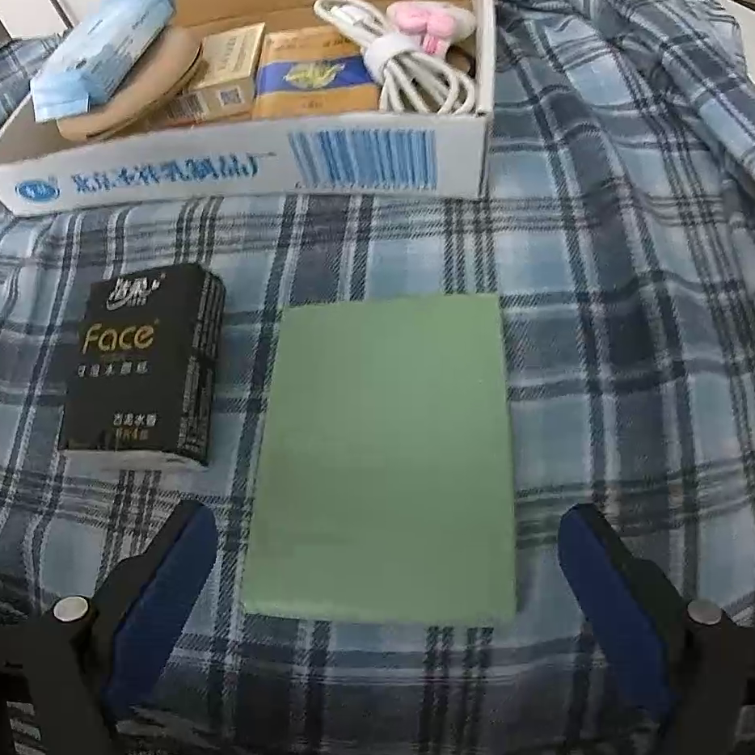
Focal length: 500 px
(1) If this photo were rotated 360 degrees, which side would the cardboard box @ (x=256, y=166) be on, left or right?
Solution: left
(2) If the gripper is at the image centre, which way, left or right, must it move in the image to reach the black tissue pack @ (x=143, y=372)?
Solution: left
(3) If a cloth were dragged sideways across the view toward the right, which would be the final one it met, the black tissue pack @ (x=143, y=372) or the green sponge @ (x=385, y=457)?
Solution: the green sponge
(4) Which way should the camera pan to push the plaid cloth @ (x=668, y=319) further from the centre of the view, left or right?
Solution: left
